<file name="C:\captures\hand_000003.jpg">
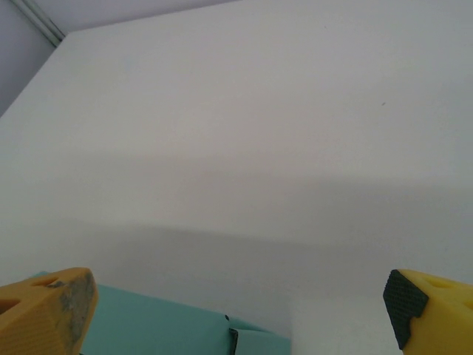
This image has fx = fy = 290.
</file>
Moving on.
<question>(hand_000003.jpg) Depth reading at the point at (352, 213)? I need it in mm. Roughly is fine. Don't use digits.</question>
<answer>two hundred forty-seven millimetres</answer>
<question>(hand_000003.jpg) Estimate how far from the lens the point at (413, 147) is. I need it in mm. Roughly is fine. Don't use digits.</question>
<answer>two hundred fifty-eight millimetres</answer>
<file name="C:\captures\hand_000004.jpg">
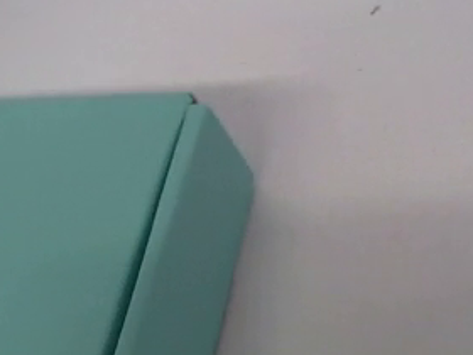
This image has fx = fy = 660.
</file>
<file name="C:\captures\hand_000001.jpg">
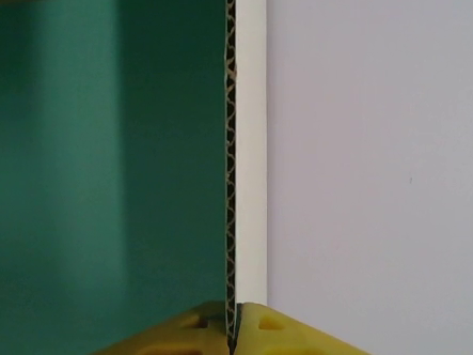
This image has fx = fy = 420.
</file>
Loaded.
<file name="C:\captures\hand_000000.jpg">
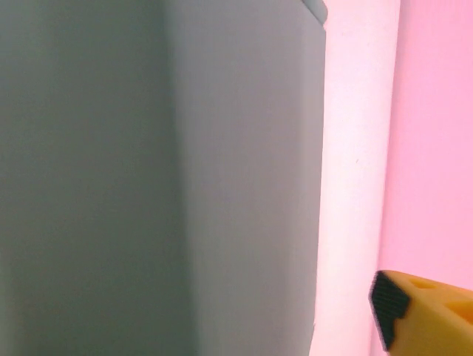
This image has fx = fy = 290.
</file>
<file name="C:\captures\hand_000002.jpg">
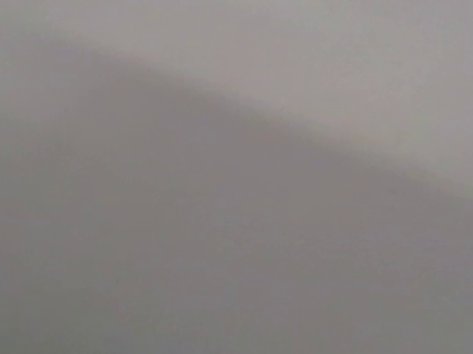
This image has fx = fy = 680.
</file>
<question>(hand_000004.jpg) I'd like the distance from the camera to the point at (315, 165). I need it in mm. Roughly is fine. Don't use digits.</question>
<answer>two hundred twelve millimetres</answer>
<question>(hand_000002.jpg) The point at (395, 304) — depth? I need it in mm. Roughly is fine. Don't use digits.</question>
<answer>two hundred sixty-three millimetres</answer>
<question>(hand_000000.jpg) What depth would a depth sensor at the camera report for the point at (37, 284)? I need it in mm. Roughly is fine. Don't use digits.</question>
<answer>eighty-two millimetres</answer>
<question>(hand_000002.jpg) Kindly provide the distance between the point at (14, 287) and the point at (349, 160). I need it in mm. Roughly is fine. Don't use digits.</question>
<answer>one hundred fifty-seven millimetres</answer>
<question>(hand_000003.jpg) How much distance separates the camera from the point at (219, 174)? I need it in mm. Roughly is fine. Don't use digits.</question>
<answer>three hundred sixteen millimetres</answer>
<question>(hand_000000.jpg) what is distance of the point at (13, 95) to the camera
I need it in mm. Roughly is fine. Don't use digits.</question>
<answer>seventy-three millimetres</answer>
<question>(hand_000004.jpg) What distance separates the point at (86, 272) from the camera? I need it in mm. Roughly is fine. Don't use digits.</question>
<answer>one hundred sixty-seven millimetres</answer>
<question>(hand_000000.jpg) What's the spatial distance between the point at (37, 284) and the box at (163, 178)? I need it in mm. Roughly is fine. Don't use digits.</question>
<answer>fifty millimetres</answer>
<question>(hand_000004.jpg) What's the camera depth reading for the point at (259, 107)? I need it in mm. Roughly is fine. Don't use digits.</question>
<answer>two hundred thirty-three millimetres</answer>
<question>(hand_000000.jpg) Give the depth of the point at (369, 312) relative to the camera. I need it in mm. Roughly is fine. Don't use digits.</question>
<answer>four hundred twenty-eight millimetres</answer>
